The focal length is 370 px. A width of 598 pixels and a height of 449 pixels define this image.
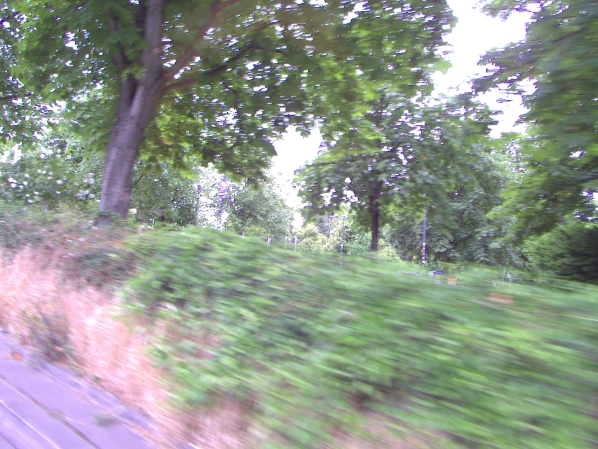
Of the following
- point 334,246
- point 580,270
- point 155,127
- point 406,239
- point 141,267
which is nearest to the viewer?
point 141,267

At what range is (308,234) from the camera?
188 feet

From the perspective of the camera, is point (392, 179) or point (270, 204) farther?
point (270, 204)

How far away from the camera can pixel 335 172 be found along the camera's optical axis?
1029 centimetres

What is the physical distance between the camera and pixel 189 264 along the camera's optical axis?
9.25ft

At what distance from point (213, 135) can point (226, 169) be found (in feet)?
3.06

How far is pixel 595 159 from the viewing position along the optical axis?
446 centimetres

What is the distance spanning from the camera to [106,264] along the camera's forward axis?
342 centimetres

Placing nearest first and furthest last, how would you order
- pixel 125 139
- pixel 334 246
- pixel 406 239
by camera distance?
pixel 125 139, pixel 406 239, pixel 334 246

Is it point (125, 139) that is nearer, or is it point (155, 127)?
point (125, 139)

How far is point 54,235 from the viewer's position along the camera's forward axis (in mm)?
4042

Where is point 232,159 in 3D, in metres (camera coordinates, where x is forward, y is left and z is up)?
(8.26, 1.50, 1.40)

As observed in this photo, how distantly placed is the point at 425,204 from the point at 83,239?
8.44m

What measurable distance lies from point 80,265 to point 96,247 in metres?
0.34

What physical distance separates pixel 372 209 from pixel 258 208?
12021 mm

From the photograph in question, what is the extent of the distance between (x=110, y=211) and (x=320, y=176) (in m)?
6.28

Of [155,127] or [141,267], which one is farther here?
[155,127]

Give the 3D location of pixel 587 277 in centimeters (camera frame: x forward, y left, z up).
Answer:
(1169, -900, -159)

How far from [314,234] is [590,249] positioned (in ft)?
155

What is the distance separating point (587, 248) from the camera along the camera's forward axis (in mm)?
12011

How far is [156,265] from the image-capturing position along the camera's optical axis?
2.74 m

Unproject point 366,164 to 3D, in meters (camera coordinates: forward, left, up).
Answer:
(10.37, -1.87, 1.60)

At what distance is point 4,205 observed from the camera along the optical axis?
204 inches
